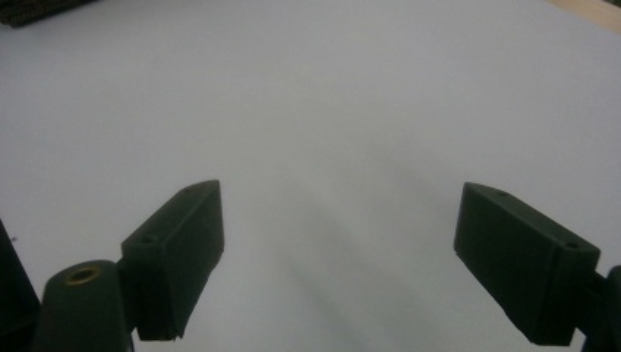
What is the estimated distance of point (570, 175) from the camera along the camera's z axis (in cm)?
22.4

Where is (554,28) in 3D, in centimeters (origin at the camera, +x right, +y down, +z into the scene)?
(24.0, -14.5, 31.1)

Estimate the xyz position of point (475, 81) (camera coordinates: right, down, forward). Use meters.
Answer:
(0.141, -0.081, 0.271)

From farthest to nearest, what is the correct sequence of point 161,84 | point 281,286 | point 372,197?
point 161,84, point 372,197, point 281,286

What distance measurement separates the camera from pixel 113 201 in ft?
0.673

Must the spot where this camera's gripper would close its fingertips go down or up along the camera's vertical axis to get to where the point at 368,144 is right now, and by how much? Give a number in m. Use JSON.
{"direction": "up", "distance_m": 0.029}

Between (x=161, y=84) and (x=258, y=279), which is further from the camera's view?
(x=161, y=84)

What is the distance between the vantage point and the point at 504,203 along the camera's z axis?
0.081 metres

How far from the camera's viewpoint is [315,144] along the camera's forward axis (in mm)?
232

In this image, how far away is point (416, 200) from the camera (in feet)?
0.694

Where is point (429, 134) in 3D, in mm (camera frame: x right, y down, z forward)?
(90, -31, 240)

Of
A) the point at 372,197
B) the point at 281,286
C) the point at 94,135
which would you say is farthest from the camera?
the point at 94,135

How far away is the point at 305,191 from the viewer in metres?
0.213

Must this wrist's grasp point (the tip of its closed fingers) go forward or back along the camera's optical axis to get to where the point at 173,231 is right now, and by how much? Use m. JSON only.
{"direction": "back", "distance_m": 0.042}

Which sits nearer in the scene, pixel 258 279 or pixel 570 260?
pixel 570 260

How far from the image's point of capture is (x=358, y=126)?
0.794 feet

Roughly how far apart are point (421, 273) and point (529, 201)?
95 millimetres

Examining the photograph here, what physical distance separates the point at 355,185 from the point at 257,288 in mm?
91

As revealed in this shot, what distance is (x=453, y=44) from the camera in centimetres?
29.5

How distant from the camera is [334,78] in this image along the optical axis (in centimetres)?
26.9

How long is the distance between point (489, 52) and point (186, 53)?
10.82 inches

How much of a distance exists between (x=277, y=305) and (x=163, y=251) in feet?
0.411

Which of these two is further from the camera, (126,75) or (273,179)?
(126,75)

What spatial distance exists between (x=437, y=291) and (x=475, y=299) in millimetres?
21

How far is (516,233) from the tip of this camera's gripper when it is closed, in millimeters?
55

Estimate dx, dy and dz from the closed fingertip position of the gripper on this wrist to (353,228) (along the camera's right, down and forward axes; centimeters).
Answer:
(1.9, 2.6, 8.8)

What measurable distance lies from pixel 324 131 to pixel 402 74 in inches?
3.69
